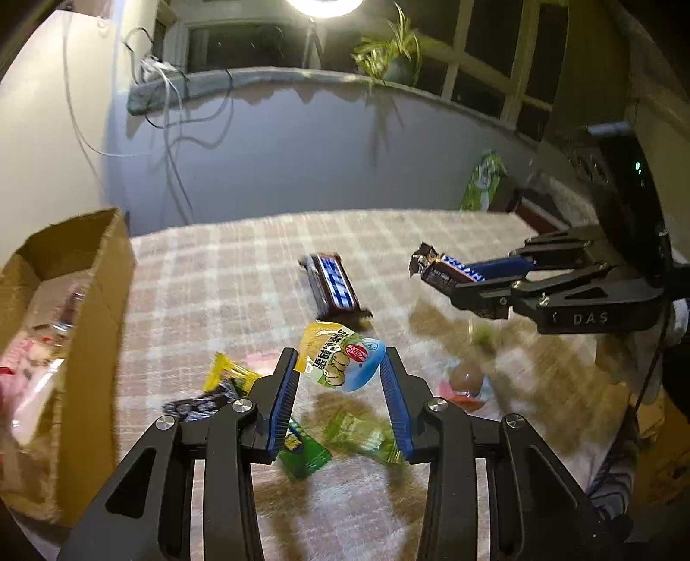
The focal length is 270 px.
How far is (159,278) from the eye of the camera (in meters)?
0.207

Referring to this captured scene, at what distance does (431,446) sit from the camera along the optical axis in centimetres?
6.4

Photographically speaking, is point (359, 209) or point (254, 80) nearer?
point (254, 80)

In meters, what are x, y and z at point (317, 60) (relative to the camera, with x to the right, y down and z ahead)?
(-0.057, -0.585, 0.500)

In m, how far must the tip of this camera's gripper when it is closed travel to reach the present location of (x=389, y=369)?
0.034

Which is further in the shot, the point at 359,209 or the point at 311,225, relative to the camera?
the point at 359,209

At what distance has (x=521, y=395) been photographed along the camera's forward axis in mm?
168

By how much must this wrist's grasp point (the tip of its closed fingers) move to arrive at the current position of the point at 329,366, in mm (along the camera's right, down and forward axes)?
(-4, -1, -23)

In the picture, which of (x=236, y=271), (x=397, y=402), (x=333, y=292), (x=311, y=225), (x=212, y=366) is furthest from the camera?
(x=311, y=225)

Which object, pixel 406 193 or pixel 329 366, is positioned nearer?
pixel 329 366

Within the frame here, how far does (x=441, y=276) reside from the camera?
17.8 cm

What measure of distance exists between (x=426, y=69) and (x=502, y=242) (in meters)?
0.630

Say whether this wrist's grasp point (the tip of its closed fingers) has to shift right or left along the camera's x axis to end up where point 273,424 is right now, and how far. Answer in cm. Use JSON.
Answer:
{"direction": "left", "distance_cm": 1.9}

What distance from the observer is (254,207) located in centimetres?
68.8

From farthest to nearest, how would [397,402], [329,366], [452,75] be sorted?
[452,75] → [329,366] → [397,402]

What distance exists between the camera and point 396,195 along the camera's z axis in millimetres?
839

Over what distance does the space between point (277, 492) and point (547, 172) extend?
5.210 feet

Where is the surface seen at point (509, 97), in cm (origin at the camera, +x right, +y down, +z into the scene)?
(76.3, -84.8, 77.6)

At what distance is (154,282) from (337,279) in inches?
6.71

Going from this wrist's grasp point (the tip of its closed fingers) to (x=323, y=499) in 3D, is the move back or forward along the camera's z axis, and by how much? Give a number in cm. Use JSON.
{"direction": "back", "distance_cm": 2.2}

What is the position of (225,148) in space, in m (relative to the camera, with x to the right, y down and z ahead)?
(-0.282, -0.340, 0.550)

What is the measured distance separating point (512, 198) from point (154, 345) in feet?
4.175

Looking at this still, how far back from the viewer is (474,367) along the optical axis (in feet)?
0.616

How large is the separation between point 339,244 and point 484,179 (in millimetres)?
845

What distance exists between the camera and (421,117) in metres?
0.664

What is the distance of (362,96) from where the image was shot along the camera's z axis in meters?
0.572

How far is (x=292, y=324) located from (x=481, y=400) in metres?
0.156
